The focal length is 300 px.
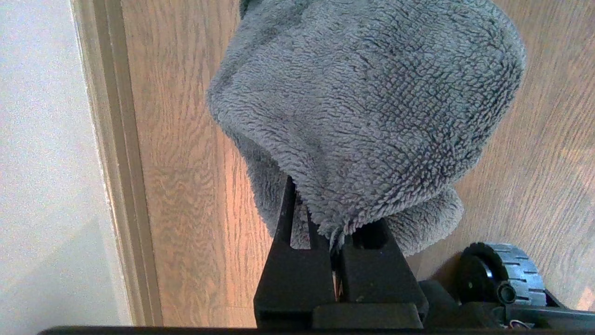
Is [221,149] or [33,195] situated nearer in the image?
[33,195]

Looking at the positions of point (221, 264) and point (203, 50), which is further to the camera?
point (221, 264)

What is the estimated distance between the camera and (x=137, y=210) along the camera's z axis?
52.0 cm

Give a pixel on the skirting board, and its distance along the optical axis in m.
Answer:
(118, 162), 0.456 m

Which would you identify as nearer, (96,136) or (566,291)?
(96,136)

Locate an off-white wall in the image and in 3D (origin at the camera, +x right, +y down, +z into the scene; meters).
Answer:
[46,162], at (-0.301, -0.011, 0.358)

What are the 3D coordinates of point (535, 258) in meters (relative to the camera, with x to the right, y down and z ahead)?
(0.455, 0.166, 0.573)

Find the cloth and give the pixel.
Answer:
(367,107)

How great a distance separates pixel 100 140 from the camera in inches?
16.63

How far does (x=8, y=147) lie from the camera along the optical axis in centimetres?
31.2

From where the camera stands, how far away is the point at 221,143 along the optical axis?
48.4 centimetres

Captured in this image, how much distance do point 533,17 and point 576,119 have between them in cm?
17.6

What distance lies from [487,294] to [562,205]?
23.2 cm

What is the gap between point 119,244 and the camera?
499mm

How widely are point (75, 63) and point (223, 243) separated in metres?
0.364

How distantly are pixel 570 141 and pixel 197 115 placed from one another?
58.7 centimetres

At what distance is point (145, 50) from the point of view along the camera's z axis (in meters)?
0.426

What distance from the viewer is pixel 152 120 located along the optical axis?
1.538ft

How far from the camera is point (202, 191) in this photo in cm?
52.5

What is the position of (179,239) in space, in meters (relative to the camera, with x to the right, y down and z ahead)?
(-0.225, 0.129, 0.572)
